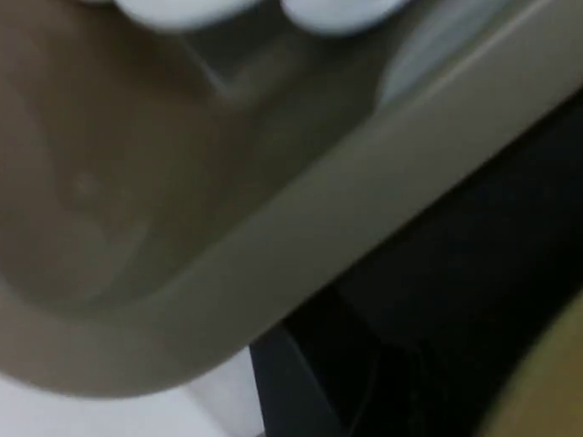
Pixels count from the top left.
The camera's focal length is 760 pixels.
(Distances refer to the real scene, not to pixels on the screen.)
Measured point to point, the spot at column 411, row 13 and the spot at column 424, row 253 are 0.061 metres apart.
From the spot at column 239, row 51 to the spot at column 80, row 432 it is 0.122 metres.
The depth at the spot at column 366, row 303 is 0.204 metres.
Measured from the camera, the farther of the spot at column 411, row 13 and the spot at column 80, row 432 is the spot at column 80, row 432.
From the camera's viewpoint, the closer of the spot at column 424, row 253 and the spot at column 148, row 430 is the spot at column 424, row 253.
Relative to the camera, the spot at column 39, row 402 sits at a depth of 0.233 metres.
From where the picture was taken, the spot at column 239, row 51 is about 0.200 metres away.
